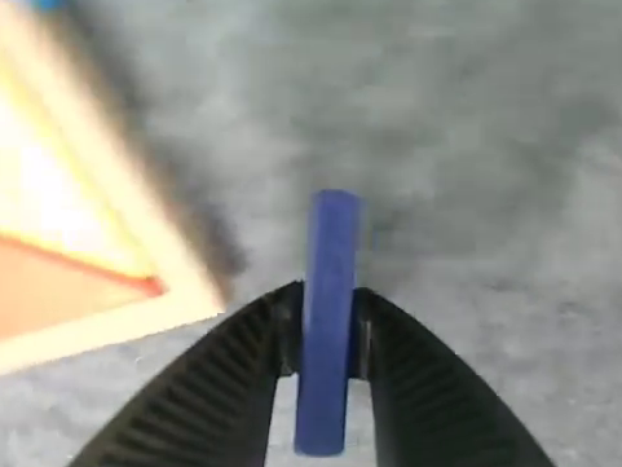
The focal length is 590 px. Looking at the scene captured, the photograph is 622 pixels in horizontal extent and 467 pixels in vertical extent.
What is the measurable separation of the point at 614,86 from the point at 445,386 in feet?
0.197

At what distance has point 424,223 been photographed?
0.121m

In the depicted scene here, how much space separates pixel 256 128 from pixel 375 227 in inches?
1.28

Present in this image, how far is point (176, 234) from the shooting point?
11.8 centimetres

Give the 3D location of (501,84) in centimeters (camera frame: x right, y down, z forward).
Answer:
(3.4, -2.7, 10.2)

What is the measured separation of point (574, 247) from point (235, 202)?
71 millimetres

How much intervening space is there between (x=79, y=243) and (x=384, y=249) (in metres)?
0.063

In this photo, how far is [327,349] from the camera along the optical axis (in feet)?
0.368

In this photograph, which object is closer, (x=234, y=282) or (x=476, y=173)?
(x=476, y=173)

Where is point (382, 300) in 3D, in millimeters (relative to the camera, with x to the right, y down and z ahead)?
(15, 14, 120)

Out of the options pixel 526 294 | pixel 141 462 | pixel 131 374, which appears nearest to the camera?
pixel 141 462

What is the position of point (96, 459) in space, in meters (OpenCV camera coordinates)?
(-0.029, 0.030, 0.082)

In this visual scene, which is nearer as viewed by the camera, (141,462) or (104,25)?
(141,462)

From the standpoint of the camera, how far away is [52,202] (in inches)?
4.72

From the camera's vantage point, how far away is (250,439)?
8.9cm

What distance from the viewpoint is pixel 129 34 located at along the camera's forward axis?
10.3 cm

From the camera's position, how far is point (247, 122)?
0.366 ft

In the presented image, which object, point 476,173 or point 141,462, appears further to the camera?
point 476,173

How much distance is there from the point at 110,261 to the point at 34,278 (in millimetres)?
18

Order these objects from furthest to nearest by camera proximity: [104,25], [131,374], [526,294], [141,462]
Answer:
[131,374], [526,294], [104,25], [141,462]

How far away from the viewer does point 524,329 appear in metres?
0.135

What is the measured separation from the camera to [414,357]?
4.08 inches
